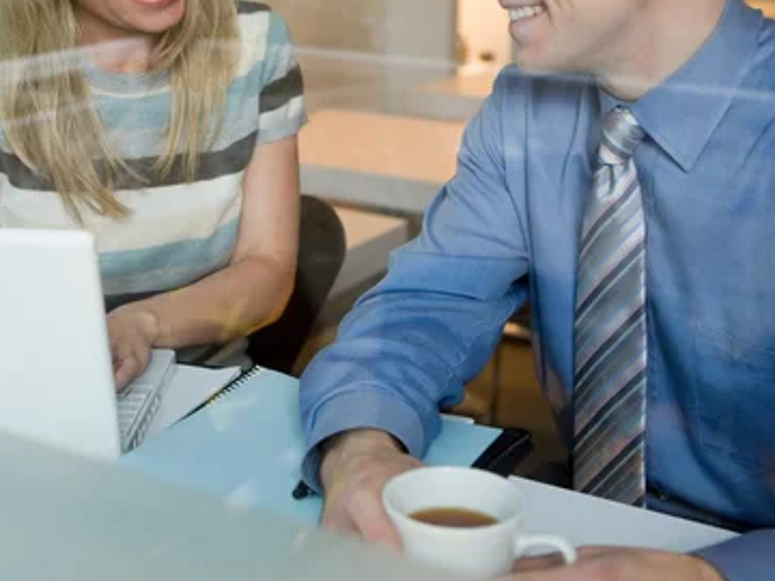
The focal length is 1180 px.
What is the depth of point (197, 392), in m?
1.019
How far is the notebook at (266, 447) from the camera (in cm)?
92.1
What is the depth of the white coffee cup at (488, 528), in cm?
62.6
